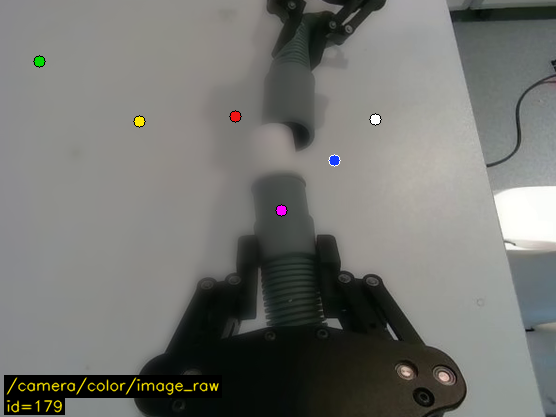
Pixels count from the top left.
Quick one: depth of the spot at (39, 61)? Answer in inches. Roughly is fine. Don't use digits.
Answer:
Twelve inches
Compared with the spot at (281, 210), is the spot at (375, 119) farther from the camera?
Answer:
Yes
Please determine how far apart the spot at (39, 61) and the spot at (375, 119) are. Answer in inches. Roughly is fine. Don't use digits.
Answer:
Twelve inches
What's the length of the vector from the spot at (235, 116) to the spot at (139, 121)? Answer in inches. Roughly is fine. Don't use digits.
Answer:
Three inches
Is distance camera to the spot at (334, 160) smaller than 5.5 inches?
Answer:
No
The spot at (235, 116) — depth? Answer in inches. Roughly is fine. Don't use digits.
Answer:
Twelve inches
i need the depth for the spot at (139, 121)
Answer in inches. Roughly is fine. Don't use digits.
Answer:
Twelve inches
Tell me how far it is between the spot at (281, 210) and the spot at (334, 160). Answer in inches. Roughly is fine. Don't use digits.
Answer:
Six inches
